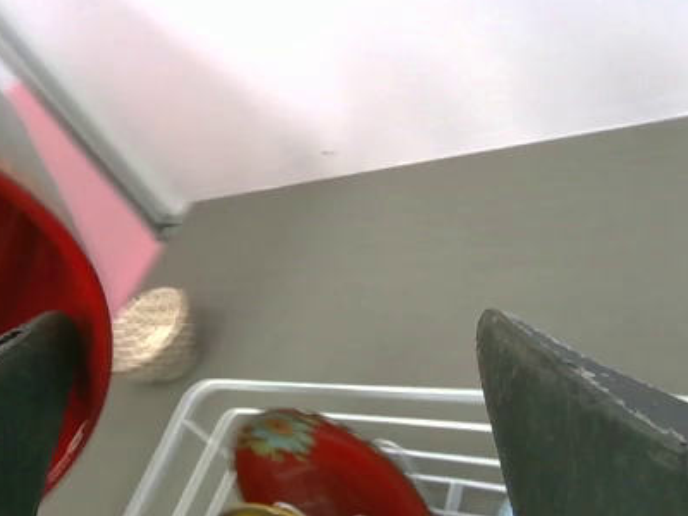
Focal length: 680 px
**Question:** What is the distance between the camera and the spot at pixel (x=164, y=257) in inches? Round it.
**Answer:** The camera is 37 inches from the spot at pixel (x=164, y=257).

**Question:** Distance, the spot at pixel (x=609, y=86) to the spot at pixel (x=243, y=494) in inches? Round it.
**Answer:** It's about 19 inches.

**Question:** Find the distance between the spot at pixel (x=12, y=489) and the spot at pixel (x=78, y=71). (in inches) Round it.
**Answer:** Best guess: 34 inches.

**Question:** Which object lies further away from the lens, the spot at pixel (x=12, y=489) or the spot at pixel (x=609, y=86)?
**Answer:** It's the spot at pixel (x=609, y=86).

